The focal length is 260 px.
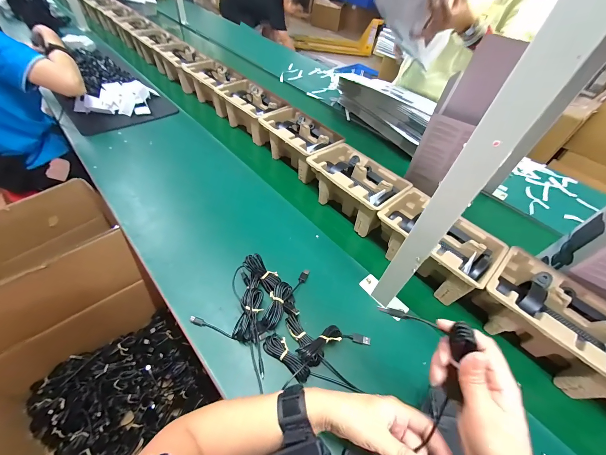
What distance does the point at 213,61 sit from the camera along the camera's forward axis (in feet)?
3.192

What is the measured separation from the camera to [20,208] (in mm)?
755

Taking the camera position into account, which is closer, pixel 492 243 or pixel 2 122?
pixel 492 243

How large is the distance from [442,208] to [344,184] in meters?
0.286

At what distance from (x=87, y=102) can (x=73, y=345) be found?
28.15 inches

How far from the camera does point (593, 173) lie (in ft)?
4.534

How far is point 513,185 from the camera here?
81.2 centimetres

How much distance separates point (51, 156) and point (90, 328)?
23.71 inches

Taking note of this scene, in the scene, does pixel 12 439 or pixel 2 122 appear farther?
pixel 2 122

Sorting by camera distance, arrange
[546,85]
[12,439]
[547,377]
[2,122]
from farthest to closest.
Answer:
[2,122]
[12,439]
[547,377]
[546,85]

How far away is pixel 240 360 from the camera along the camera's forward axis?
0.421 meters

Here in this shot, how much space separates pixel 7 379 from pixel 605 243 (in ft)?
4.240

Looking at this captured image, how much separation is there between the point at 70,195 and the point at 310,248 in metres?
0.817

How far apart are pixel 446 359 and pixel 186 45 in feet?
4.237

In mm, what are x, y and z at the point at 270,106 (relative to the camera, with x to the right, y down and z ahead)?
(-101, -380, 816)

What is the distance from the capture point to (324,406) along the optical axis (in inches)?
12.21

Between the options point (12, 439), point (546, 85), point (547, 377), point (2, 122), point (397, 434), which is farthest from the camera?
point (2, 122)

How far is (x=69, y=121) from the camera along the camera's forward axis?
77.4 centimetres

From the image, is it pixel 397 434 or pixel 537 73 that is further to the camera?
pixel 397 434

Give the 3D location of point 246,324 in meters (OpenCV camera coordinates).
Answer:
(-0.095, 0.163, 0.436)

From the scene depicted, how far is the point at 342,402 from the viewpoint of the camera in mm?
312

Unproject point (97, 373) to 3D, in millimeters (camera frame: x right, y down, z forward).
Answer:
(-558, 396, 706)

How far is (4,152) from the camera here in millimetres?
824
